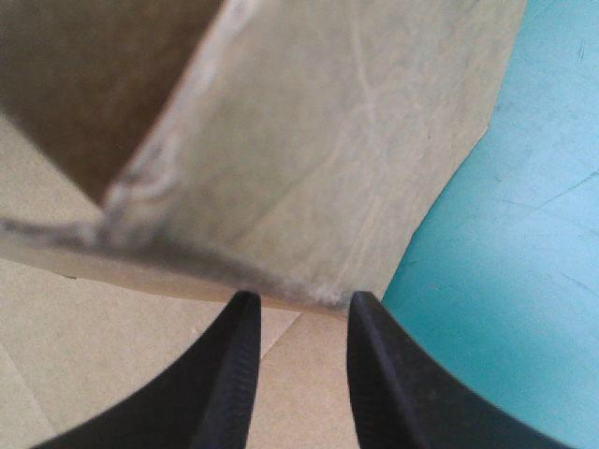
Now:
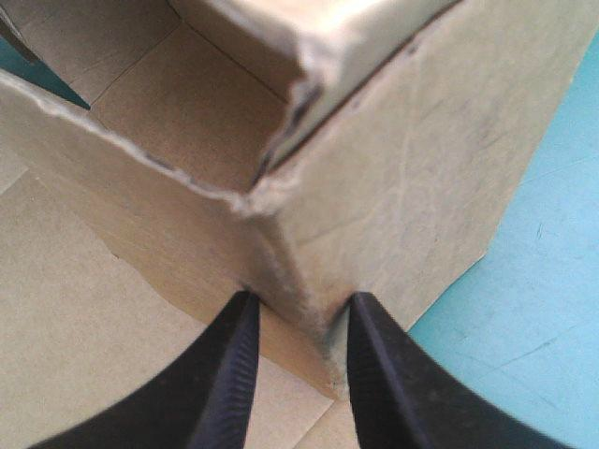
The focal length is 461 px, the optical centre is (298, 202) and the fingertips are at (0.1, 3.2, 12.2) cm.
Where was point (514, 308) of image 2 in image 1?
[555, 141]
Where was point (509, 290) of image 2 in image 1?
[547, 123]
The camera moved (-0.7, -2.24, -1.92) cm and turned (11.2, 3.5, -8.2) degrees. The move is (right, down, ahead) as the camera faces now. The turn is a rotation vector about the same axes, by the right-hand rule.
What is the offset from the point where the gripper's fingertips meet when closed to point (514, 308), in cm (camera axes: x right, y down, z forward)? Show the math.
Match in image 1: (555, 141)
Lens distortion: small
Without the rotation = (555, 141) rotated by (-11.2, -3.5, 8.2) degrees = (519, 266)
Disparity in y = 266 − 308 = -42 px
Pixels from centre = 266 − 202 = 64 px
Depth = (focal length × move down − pixels from centre × move ahead) / disparity = (461 × (-2.24) − 64 × (-1.92)) / (-42) = (-1032.64 − (-122.88)) / (-42) = -909.76 / (-42) = 21.7 cm
Right of the camera = (x − centre x) × depth / focal length = (514 − 298) × 21.7 / 461 = 10.2 cm
Down from the camera = (y − centre y) × depth / focal length = (308 − 202) × 21.7 / 461 = 5.0 cm
Offset = (right, down, depth) − fingertips = (10.2, 5.0, 21.7) − (0.1, 3.2, 12.2) = (10.1, 1.8, 9.5) cm
Is that point where the fingertips would close? no
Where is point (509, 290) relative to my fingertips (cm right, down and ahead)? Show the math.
Match in image 1: (547, 123)
Lens distortion: small
Without the rotation = (547, 123) rotated by (-11.2, -3.5, 8.2) degrees = (512, 247)
Disparity in y = 247 − 290 = -43 px
Pixels from centre = 247 − 202 = 45 px
Depth = (focal length × move down − pixels from centre × move ahead) / disparity = (461 × (-2.24) − 45 × (-1.92)) / (-43) = (-1032.64 − (-86.4)) / (-43) = -946.24 / (-43) = 22.0 cm
Right of the camera = (x − centre x) × depth / focal length = (509 − 298) × 22.0 / 461 = 10.1 cm
Down from the camera = (y − centre y) × depth / focal length = (290 − 202) × 22.0 / 461 = 4.2 cm
Offset = (right, down, depth) − fingertips = (10.1, 4.2, 22.0) − (0.1, 3.2, 12.2) = (10.0, 1.0, 9.8) cm
Is that point where the fingertips would close? no
